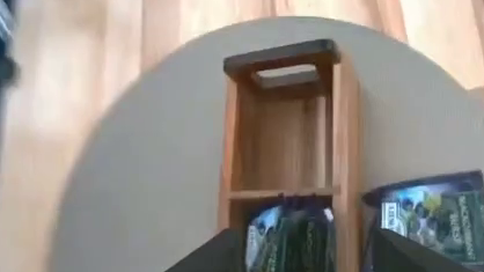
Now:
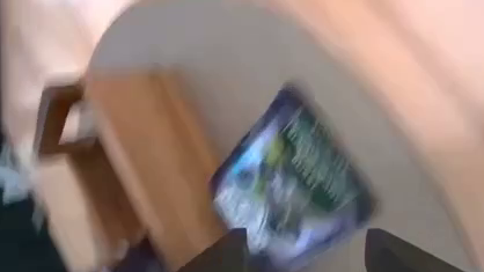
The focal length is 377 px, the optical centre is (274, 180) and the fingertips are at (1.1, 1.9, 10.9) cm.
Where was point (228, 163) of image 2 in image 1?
[393, 185]
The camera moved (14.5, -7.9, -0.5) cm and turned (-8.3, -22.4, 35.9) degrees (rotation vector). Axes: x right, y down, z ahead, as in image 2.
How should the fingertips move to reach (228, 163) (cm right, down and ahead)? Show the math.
Same point in image 1: (393, 185)
Lens distortion: small
Corrected for the turn = (393, 185) rotated by (8.3, 22.4, -35.9) degrees = (537, -15)
Parallax in x = 537 - 228 = 309 px
Pixels from centre = 537 - 274 = 263 px
Depth = (focal length * move right - pixels from centre * move ahead) / parallax = (377 * 14.5 - 263 * (-0.5)) / 309 = (5466.5 - (-131.5)) / 309 = 5598 / 309 = 18.1 cm
Right of the camera = (x - centre x) * depth / focal length = (228 - 274) * 18.1 / 377 = -2.2 cm
Down from the camera = (y - centre y) * depth / focal length = (163 - 180) * 18.1 / 377 = -0.8 cm
From the fingertips = (right, down, depth) - fingertips = (-2.2, -0.8, 18.1) - (1.1, 1.9, 10.9) = (-3.3, -2.7, 7.2) cm
Between the fingers? no
